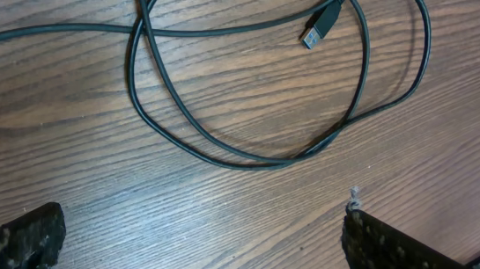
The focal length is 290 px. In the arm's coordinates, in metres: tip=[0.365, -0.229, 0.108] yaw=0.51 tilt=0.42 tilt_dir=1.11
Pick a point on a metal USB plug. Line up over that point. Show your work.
Metal USB plug: pixel (319, 29)
Going straight down, the gripper lands at: (149, 133)
Gap right in the picture ≈ 0.131 m
Gap up in the picture ≈ 0.075 m
Picture right, in the arm's axes = (cos(yaw), sin(yaw)) = (cos(0.51), sin(0.51)) = (0.873, 0.488)
Picture up, in the arm's axes = (-sin(yaw), cos(yaw)) = (-0.488, 0.873)
Move = gap right × picture right + gap up × picture up = 0.131 × (0.873, 0.488) + 0.075 × (-0.488, 0.873) = (0.078, 0.129) m
New position = tip + move = (0.365, -0.229) + (0.078, 0.129) = (0.443, -0.100) m
Length of the move = √(0.078² + 0.129²) = 0.151 m
Already lined up (within 0.02 m)? 0.151 ≥ 0.02, so no
